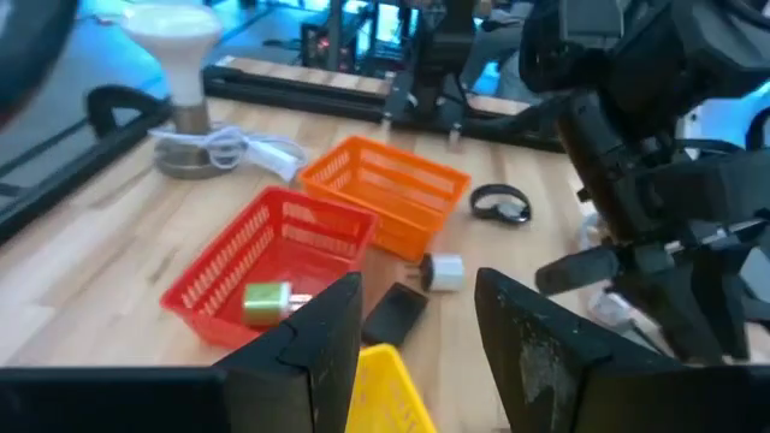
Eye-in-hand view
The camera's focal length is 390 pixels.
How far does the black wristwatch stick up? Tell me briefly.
As it sits, the black wristwatch is 1.3 inches tall.
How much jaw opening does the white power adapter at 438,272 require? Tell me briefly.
The width of the white power adapter at 438,272 is 1.6 inches.
